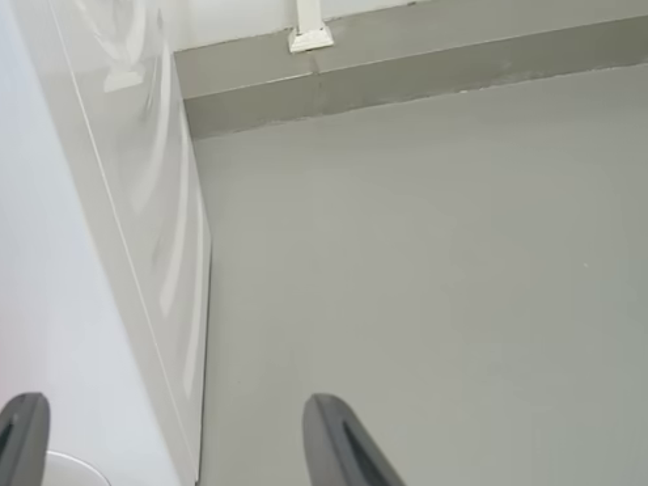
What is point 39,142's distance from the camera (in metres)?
0.311

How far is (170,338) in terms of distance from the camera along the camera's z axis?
51.9cm

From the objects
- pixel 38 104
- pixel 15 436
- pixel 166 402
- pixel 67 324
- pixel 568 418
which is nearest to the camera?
pixel 15 436

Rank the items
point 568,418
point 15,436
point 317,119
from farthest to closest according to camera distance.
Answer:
point 317,119 → point 568,418 → point 15,436

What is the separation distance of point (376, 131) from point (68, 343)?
832 mm

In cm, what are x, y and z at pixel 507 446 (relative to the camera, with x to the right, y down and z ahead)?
(16.0, 18.1, 60.5)

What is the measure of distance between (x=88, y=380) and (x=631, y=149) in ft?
2.766

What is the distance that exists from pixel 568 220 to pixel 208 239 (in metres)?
0.440

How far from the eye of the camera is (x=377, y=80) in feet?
3.920

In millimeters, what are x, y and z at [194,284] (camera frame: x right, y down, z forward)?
(-135, 42, 676)

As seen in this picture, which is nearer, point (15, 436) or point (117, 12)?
point (15, 436)

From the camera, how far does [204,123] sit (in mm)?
1182

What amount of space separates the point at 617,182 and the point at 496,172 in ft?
0.466

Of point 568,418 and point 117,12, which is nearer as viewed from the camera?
point 117,12

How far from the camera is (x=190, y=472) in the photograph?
0.521 meters

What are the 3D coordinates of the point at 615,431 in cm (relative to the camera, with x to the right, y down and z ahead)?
(24.8, 16.6, 61.5)

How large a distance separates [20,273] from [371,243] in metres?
0.582

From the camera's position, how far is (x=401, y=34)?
1.279 meters

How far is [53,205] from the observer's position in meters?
0.330

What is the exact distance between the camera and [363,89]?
119.9 cm

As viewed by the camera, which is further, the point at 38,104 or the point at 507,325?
the point at 507,325

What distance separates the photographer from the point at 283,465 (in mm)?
588

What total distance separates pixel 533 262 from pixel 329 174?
34.1 cm
